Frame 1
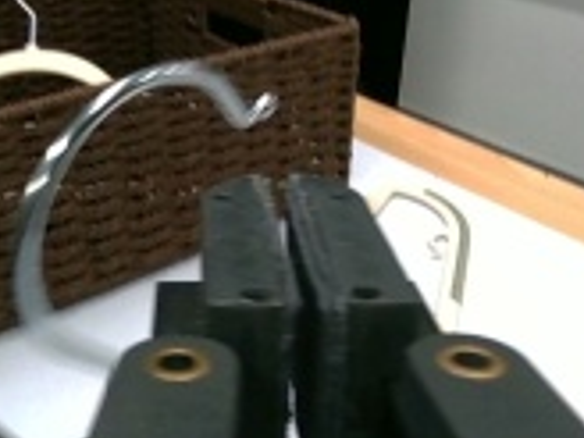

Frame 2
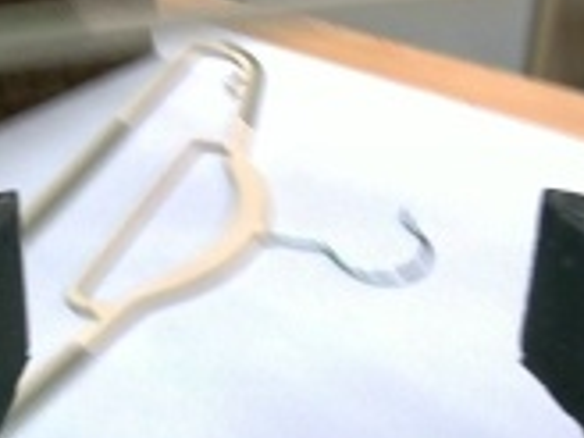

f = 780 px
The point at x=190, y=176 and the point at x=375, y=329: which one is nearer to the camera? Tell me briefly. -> The point at x=375, y=329 sits closer.
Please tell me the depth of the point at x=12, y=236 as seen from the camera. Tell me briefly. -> I'd say 101 millimetres.
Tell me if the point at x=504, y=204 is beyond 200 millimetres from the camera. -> yes
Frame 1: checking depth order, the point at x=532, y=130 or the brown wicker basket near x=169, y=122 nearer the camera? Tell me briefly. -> Should be the brown wicker basket near x=169, y=122.
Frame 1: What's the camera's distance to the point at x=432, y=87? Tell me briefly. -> 1776 millimetres or so.
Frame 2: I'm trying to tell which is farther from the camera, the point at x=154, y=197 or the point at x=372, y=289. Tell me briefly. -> Looks like the point at x=154, y=197.
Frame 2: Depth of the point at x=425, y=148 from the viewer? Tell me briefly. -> Around 457 millimetres.
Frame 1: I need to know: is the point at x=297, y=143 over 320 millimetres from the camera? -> yes
